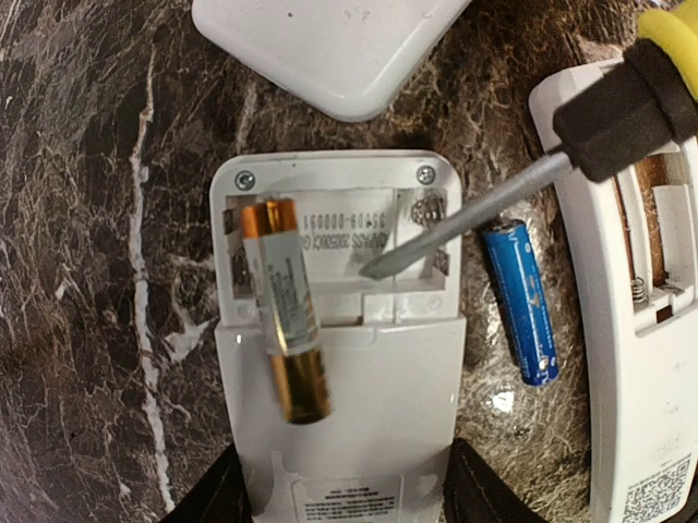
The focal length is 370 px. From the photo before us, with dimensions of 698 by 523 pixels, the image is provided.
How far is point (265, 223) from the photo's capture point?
6.4 centimetres

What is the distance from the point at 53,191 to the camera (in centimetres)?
10.1

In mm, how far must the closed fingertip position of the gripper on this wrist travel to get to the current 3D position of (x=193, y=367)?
54

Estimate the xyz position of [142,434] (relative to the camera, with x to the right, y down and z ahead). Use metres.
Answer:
(-0.074, 0.064, 0.117)

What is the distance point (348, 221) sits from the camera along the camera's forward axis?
77mm

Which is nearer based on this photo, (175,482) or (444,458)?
(444,458)

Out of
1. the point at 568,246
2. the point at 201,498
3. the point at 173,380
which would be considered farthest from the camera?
the point at 173,380

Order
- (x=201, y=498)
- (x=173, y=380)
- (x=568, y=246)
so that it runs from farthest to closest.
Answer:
1. (x=173, y=380)
2. (x=568, y=246)
3. (x=201, y=498)

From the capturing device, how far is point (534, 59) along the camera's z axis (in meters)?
0.075

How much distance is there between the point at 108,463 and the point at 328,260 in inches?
5.53

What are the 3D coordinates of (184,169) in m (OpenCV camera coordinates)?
(-0.042, -0.025, 0.093)

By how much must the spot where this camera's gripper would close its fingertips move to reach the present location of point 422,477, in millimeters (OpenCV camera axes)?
(19, 2, -8)

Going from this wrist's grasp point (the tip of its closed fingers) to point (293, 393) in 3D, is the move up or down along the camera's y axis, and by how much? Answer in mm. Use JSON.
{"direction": "up", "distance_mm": 29}

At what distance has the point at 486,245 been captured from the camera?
8.7cm

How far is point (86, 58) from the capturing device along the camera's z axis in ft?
0.296

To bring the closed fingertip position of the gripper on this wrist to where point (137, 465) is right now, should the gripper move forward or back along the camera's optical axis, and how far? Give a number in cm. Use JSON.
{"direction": "forward", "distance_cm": 3.0}

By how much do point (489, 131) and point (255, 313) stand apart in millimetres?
68

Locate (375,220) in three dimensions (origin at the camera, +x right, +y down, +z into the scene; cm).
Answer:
(0.7, -0.9, 7.7)

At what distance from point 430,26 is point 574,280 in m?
0.071

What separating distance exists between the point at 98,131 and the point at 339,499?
0.128 meters

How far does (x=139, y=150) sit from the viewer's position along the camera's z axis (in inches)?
3.71

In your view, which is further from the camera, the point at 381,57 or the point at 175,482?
the point at 175,482

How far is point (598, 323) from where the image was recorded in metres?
0.074

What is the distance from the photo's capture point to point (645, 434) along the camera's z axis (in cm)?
6.9

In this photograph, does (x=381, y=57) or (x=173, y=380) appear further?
(x=173, y=380)

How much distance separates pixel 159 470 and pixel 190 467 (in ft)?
0.056

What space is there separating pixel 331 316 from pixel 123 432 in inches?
4.22
